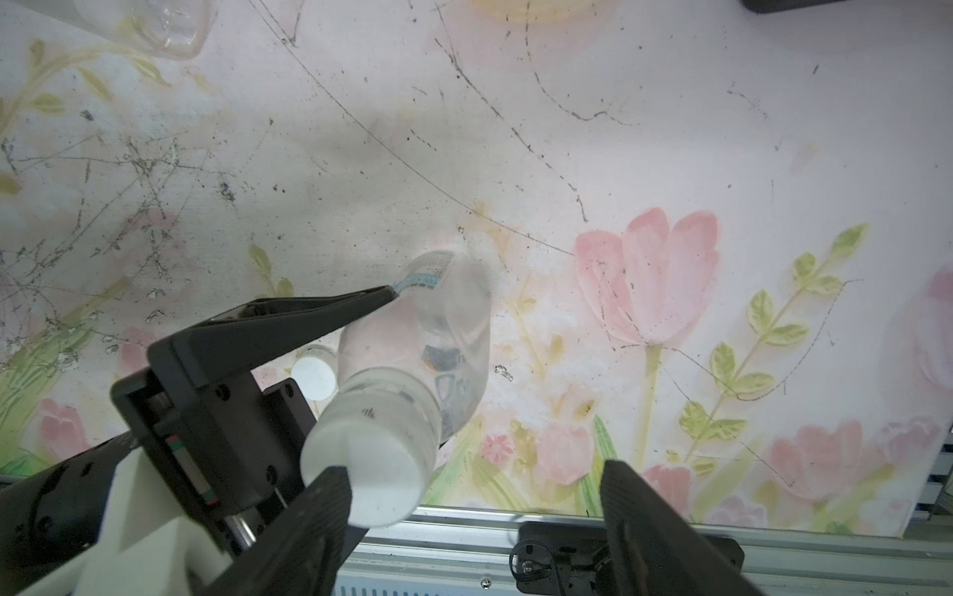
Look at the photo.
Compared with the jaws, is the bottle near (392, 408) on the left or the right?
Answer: That's left.
